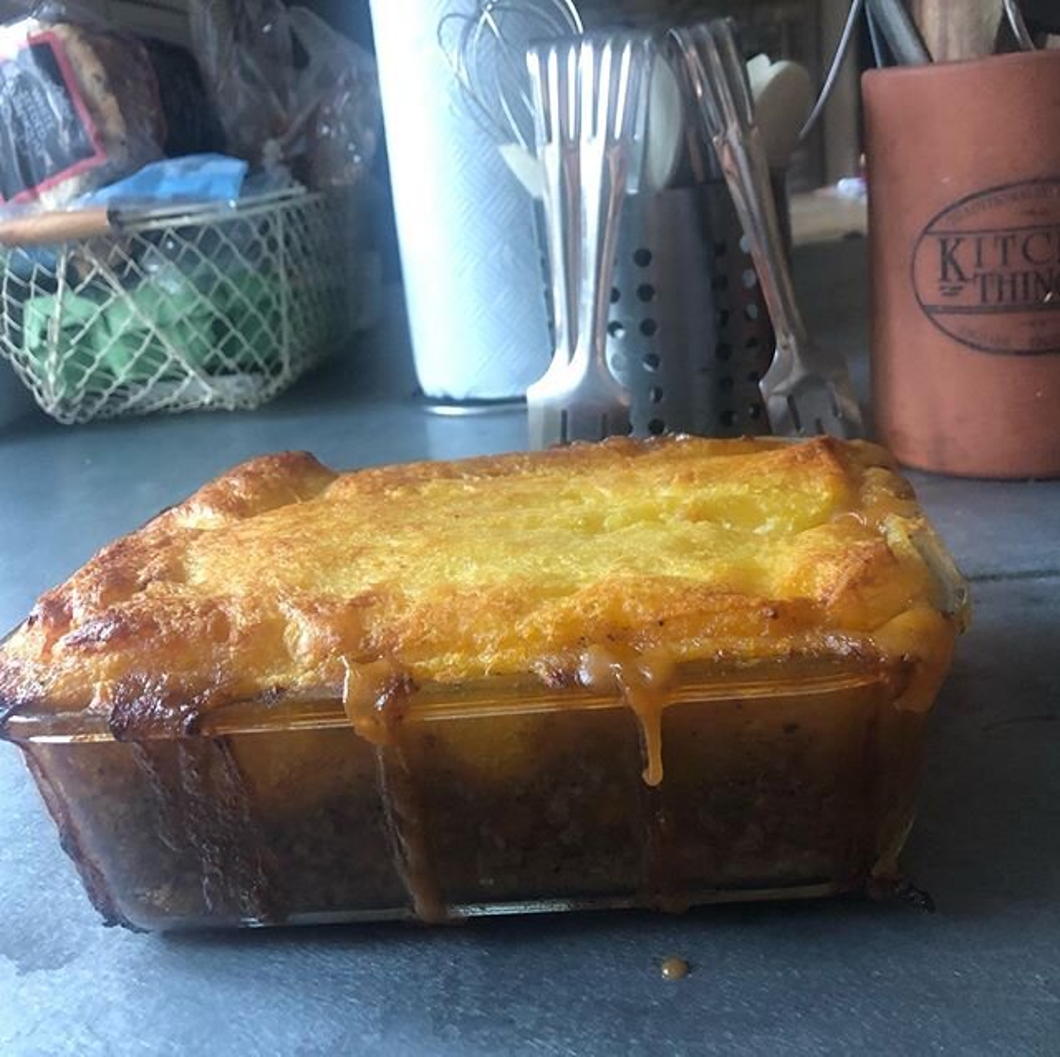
Query: How long would the terracotta utensil crock be if I held it up to a ruler? Report lengths in centimeters.
Result: About 17.4 centimetres.
Query: What's farther from the viewpoint: the metal utensil holder or the green item in basket at (149, 332)?
Result: The green item in basket.
Query: What is the direct line distance between the green item in basket at (149, 332) and the metal utensil holder at (688, 317)? Report lengths in centimeters.
Result: About 31.6 centimetres.
Query: So how far away from us is the terracotta utensil crock in this picture? Report lengths in centimeters.
Result: About 79.4 centimetres.
